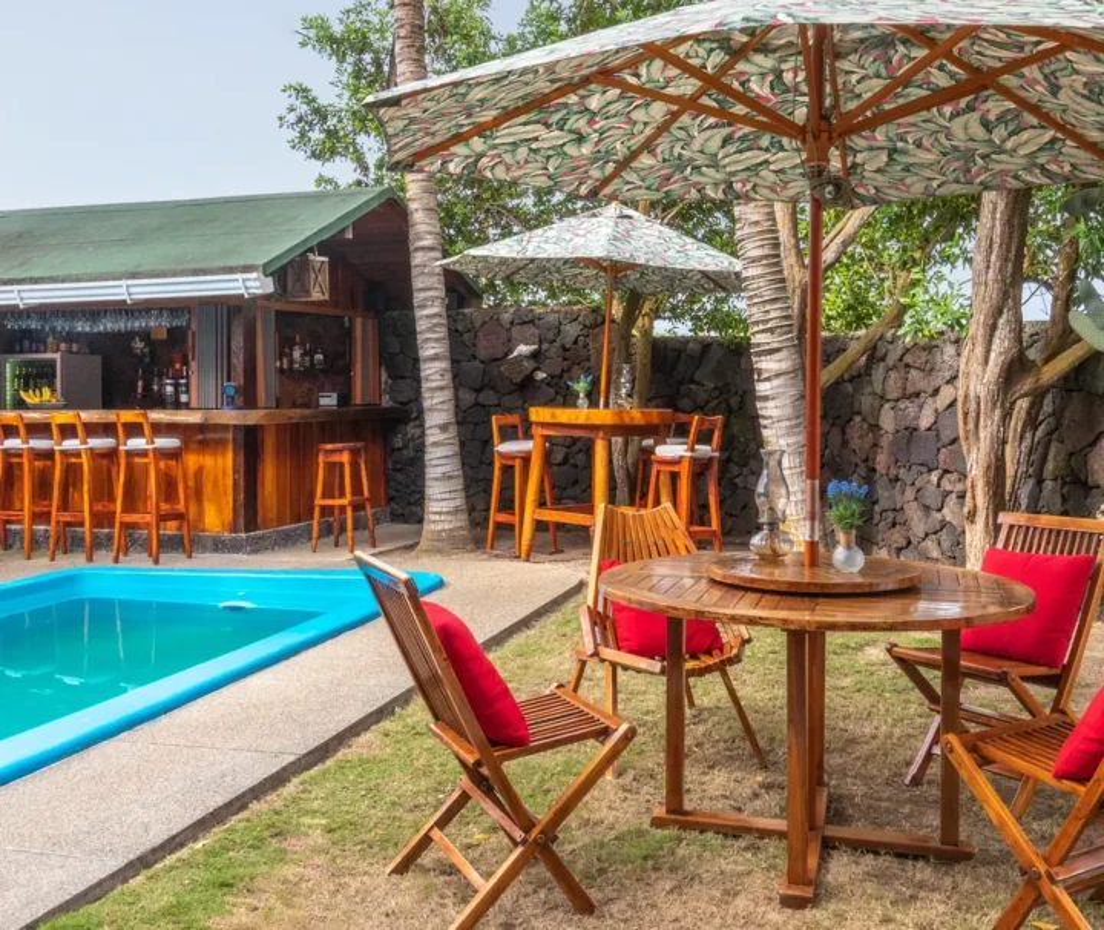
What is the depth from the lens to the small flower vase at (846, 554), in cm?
333.8
